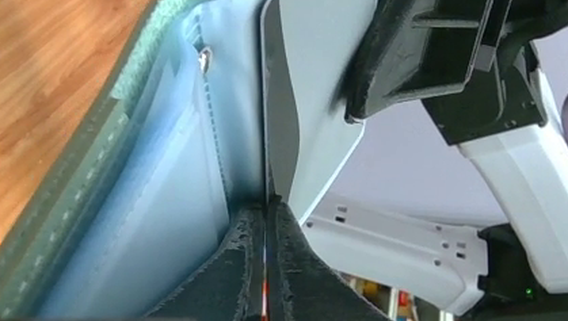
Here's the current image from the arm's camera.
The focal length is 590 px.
Pixel (157, 86) appears at a camera distance of 93 mm.
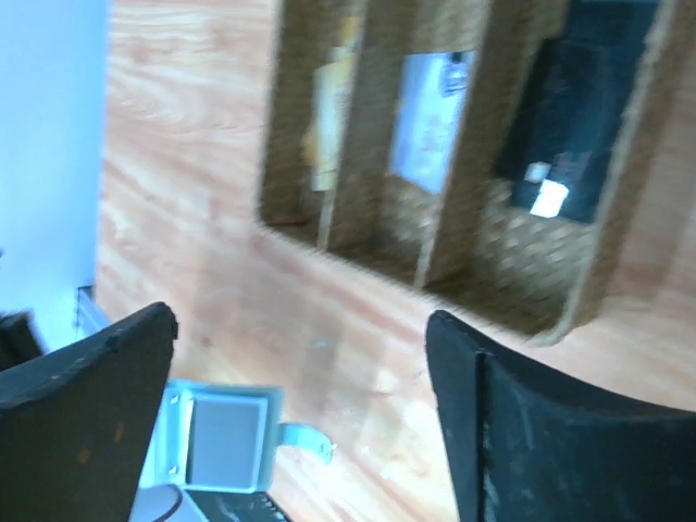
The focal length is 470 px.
Pixel (289, 370) appears at a camera distance of 474 mm.
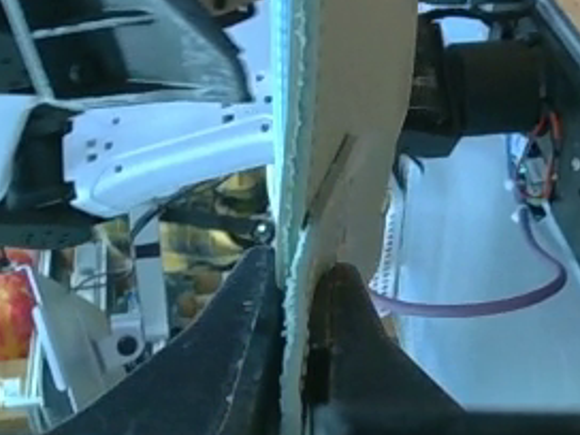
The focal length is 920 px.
Pixel (570, 308) appears at a camera distance of 604 mm.
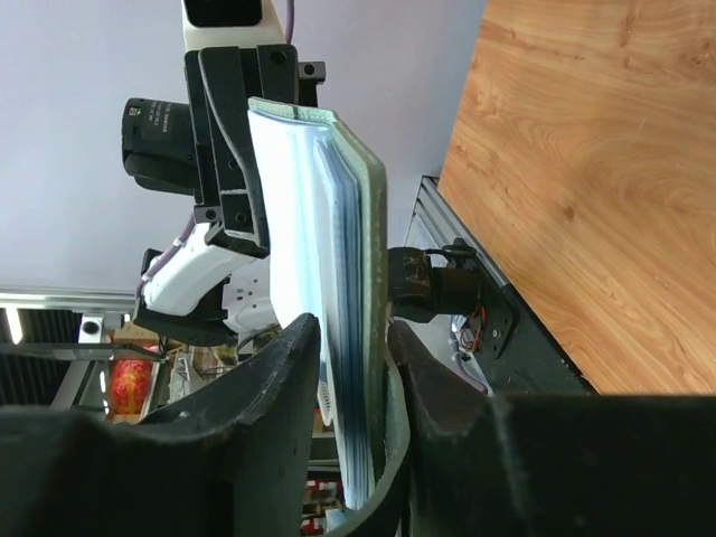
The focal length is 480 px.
Pixel (27, 272) appears at a camera distance of 847 mm.
